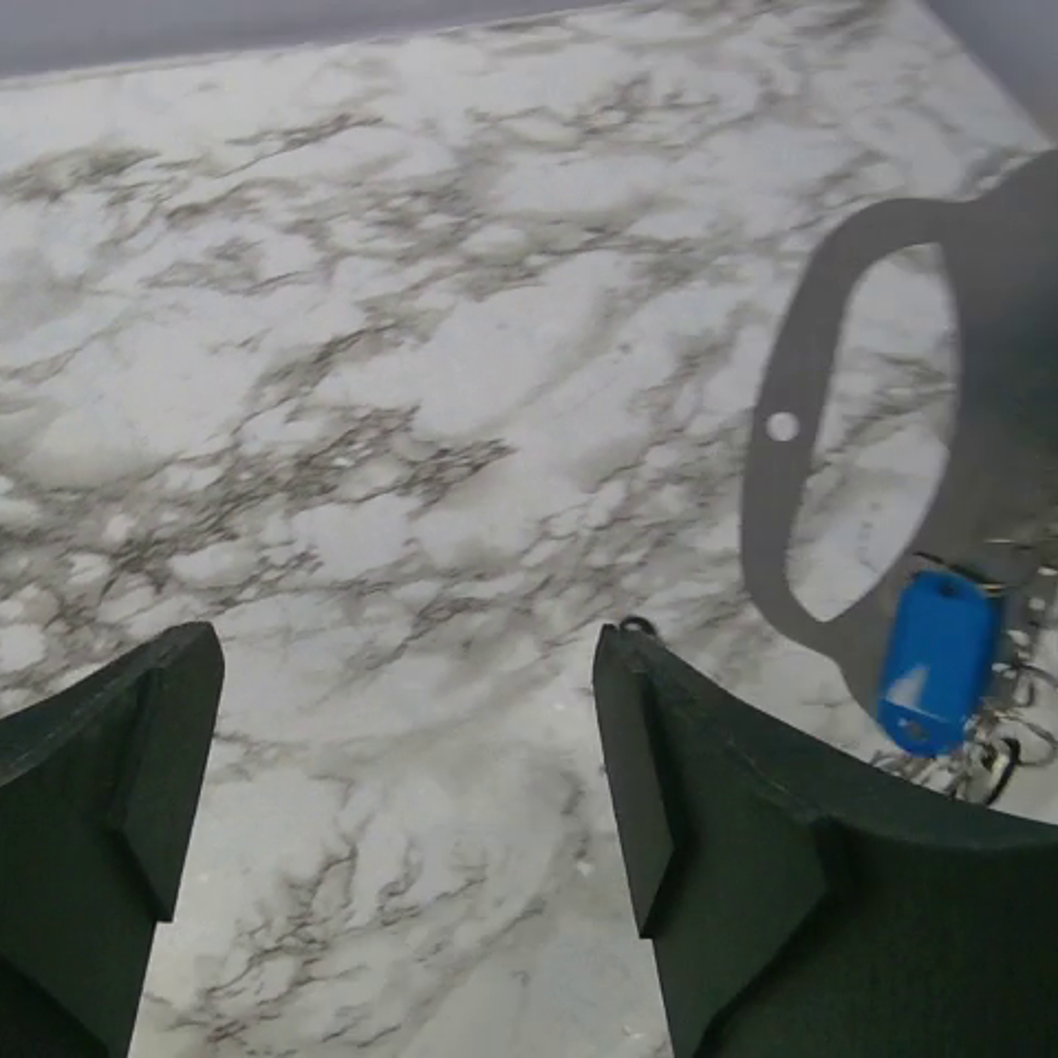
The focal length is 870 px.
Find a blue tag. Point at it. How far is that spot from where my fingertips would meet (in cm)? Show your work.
Where the fingertips would meet: at (404, 649), depth ≈ 14.9 cm
Blue tag: at (944, 644), depth ≈ 21.6 cm
Ahead = object depth − fingertip depth = 21.6 − 14.9 = 6.7 cm
Right of the fingertips ≈ 13.3 cm
Down from the fingertips ≈ 0.8 cm
Distance = √(ahead² + right² + down²) = √(6.7² + 13.3² + 0.8²) = 14.9 cm
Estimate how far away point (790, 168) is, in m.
0.607
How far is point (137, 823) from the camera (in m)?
0.111
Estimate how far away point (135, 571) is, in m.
0.395
